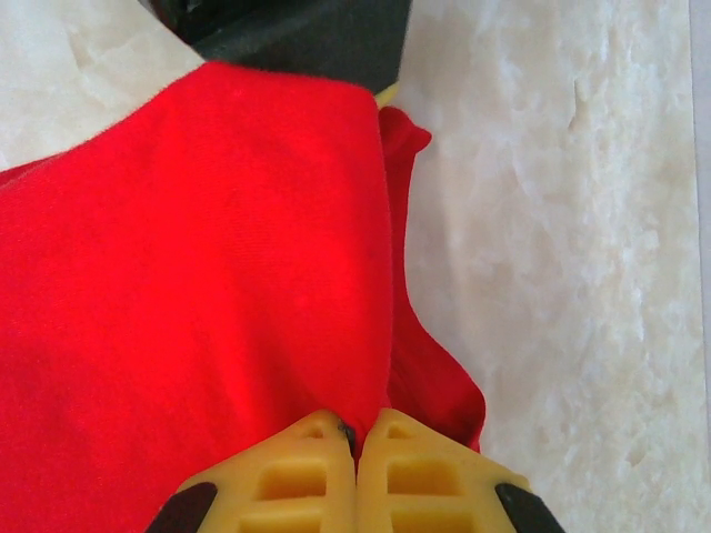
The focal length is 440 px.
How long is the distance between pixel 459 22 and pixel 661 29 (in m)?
0.159

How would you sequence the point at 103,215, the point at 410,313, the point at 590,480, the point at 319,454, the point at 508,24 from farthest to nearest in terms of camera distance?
the point at 590,480 → the point at 508,24 → the point at 410,313 → the point at 103,215 → the point at 319,454

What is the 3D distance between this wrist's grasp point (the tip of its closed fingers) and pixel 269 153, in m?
0.065

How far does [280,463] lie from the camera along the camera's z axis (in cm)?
7.1

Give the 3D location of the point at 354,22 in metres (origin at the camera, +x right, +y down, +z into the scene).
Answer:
(0.000, -0.061, 0.106)

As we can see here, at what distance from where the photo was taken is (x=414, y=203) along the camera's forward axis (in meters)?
0.203

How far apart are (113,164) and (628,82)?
28.4cm

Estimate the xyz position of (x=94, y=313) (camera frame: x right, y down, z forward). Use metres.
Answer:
(-0.079, 0.013, 0.131)

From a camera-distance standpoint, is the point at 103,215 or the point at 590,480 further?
the point at 590,480

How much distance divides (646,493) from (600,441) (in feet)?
0.217

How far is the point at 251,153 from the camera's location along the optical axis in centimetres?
10.0

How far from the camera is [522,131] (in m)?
0.228

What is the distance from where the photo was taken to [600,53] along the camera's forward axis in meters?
0.250

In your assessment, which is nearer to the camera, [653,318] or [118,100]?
[118,100]

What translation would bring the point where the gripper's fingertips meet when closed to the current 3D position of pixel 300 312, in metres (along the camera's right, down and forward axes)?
(-0.013, -0.026, 0.004)

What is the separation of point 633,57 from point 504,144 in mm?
119

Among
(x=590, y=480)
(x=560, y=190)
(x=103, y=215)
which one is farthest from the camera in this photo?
(x=590, y=480)

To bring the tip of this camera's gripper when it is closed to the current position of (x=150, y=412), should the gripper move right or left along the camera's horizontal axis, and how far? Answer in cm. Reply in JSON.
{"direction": "left", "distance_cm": 6.3}

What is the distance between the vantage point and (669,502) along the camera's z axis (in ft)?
0.997

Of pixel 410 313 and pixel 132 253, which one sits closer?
pixel 132 253

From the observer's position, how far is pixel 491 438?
0.756 feet

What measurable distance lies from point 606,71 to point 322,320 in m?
0.255

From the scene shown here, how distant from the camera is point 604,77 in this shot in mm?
253

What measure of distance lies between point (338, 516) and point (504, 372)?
0.639 feet

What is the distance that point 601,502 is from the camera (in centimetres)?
27.2

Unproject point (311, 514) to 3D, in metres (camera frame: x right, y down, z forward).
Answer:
(-0.006, 0.032, 0.058)

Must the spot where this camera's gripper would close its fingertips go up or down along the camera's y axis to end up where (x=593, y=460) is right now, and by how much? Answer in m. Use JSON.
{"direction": "down", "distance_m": 0.081}
